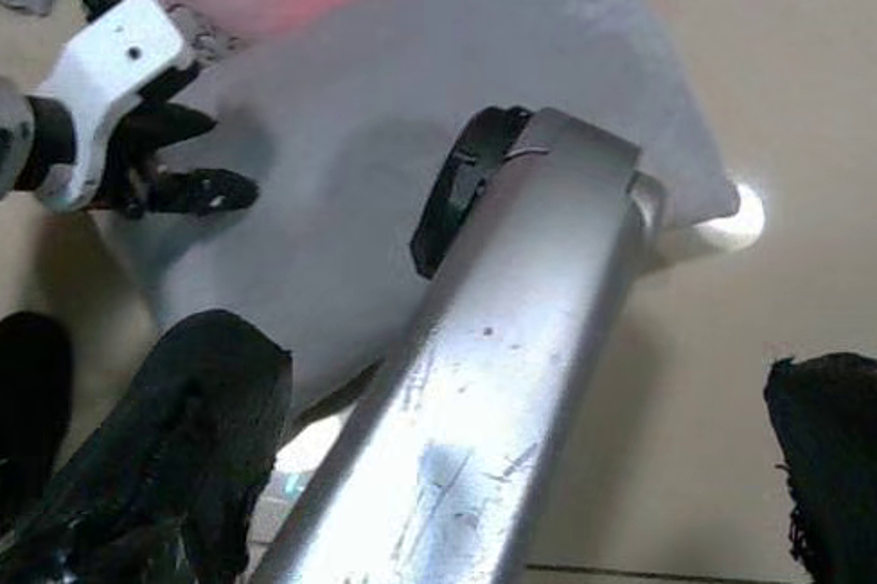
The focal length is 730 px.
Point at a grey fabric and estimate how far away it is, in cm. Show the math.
Position in the image: (344, 112)
Endpoints: (138, 277), (655, 21)
Size in the image = √((655 − 138)² + (277 − 21)²) = 577 px
Physical size ≈ 41.0 cm
Distance = focal length × physical size ÷ size in the image = 730 × 41.0 ÷ 577 = 51.9 cm
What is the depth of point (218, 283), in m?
0.476
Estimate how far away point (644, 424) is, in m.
0.514
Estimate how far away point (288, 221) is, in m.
0.475
